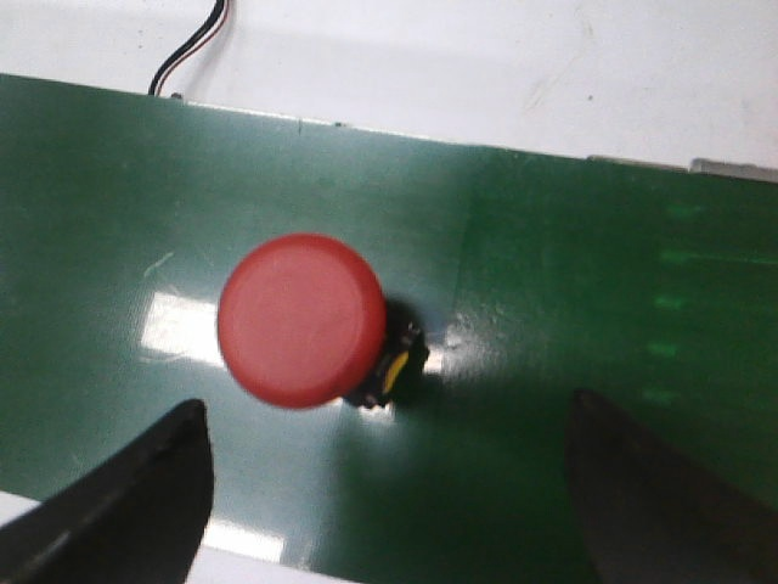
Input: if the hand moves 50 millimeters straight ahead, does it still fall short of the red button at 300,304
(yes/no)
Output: no
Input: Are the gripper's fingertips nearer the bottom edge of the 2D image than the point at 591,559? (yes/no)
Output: no
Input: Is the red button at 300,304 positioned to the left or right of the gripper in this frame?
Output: left
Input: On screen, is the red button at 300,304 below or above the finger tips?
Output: above
